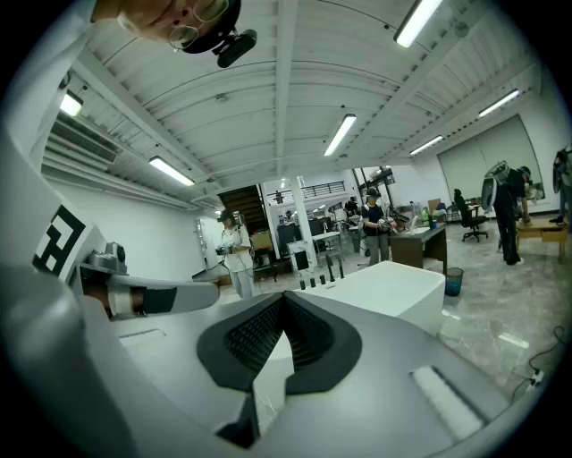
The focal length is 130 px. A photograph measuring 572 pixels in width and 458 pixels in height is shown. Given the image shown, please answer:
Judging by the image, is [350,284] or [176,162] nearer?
[350,284]

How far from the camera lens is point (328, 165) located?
12.590 feet

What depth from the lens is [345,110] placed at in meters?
1.747

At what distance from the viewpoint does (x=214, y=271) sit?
442.1 centimetres

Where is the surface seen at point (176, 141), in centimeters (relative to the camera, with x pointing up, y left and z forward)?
(129.9, 166.0, 151.8)

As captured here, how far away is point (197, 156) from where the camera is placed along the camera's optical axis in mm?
2159

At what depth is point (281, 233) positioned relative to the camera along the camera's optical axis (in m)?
3.878

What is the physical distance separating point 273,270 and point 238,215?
1.865 metres

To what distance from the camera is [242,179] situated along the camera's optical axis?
3.500 m

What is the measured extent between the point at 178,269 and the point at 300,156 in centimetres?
451.5

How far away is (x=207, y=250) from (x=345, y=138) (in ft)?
18.634

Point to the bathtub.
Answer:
[393,285]

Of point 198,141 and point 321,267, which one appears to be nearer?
point 198,141

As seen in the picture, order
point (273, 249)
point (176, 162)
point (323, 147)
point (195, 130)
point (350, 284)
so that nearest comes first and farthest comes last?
point (350, 284) → point (195, 130) → point (176, 162) → point (323, 147) → point (273, 249)

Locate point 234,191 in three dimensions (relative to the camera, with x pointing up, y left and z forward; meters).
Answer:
(1.114, 1.614, 4.061)

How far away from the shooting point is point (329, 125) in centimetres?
213.6

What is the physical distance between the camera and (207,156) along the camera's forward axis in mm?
2244

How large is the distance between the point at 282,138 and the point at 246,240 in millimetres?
1847
